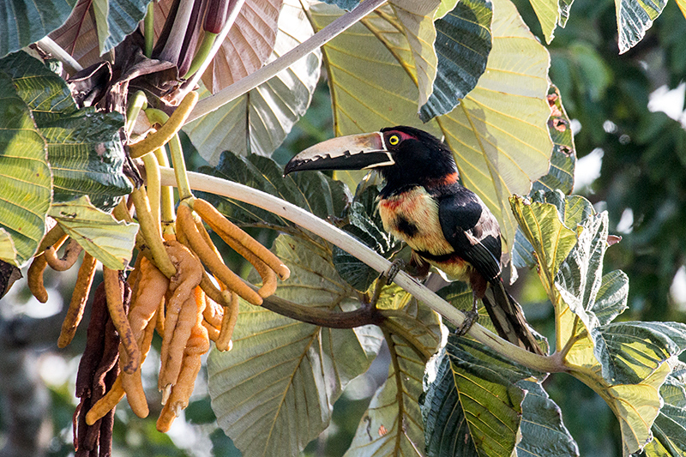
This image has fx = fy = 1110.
Give me the range from the camera to the hanging fruit cluster seen at (x=154, y=292).
Answer: Approximately 35.0 inches.
Who's closer to the camera, the plant stem seen at (x=362, y=255) or the collared aracari seen at (x=430, y=213)?
Answer: The plant stem.
Tell me the distance between the plant stem seen at (x=362, y=255) and the hanging fruit cluster seen at (x=154, y=292).
Answer: Approximately 7.5 inches.
Can you tell how far the spot at pixel (x=12, y=208) is from the camera?
Answer: Approximately 32.0 inches.
Please tell me the depth of the spot at pixel (x=644, y=382) as seen from the camera.
Answer: Approximately 36.9 inches.
Distance from the collared aracari seen at (x=430, y=213) to the spot at pixel (x=246, y=56)?
Answer: Approximately 10.6 inches.
Range to the spot at pixel (x=458, y=129)?
Answer: Approximately 48.9 inches.
